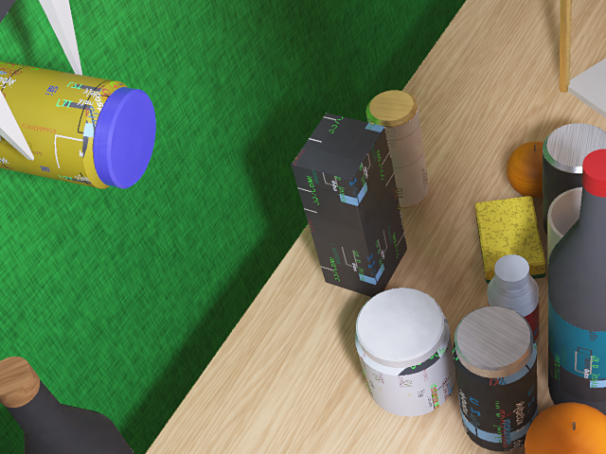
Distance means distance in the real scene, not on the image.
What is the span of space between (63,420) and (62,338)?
0.47 m

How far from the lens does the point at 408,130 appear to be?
98.8 centimetres

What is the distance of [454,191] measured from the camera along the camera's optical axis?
3.538 ft

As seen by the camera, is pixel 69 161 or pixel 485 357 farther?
pixel 485 357

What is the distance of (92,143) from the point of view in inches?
27.69

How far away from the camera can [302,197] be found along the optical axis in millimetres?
926

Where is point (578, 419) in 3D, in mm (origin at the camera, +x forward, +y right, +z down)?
(799, 226, 159)

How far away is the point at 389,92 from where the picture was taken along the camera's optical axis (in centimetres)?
100.4

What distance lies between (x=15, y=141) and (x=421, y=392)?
41.9 centimetres

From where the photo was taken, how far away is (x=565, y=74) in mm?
1122

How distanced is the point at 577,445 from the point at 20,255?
607 mm

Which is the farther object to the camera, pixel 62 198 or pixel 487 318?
pixel 62 198

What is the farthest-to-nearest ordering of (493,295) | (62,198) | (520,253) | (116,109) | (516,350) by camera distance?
(62,198) > (520,253) > (493,295) > (516,350) > (116,109)

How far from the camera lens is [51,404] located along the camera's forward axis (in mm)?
677

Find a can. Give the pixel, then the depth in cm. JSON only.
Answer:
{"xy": [402, 143], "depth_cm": 99.7}

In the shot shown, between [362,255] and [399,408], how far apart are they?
154 millimetres

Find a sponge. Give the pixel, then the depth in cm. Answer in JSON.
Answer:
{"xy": [509, 234], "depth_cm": 99.4}

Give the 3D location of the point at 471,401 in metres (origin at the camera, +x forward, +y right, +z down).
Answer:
(0.817, 0.141, 0.147)

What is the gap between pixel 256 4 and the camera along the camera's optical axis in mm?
1289
